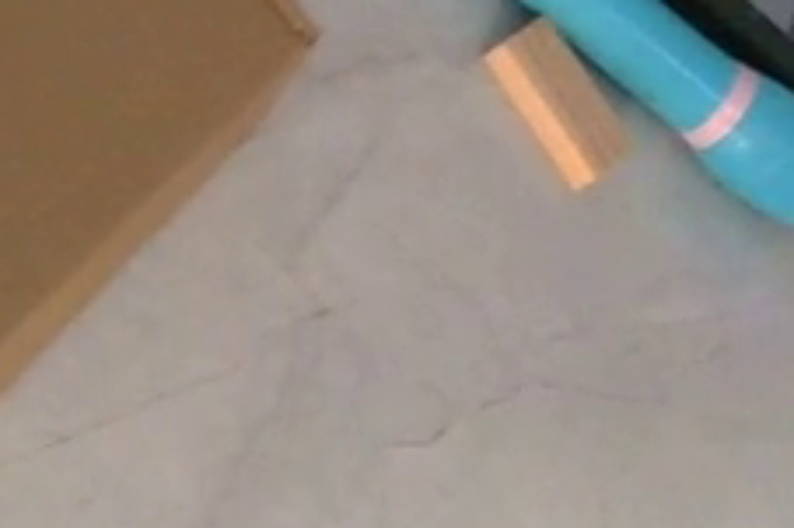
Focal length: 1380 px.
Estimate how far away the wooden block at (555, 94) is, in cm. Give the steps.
Real size ~ 5.8 cm
Edge pixels: (515, 37), (607, 169)
Size in the image = sqrt((607 - 515)**2 + (169 - 37)**2) = 161 px
Depth = focal length * real size / size in the image = 1380 * 5.8 / 161 = 49.7 cm
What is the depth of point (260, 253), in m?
0.42
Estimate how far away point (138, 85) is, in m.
0.37
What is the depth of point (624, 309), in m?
0.50
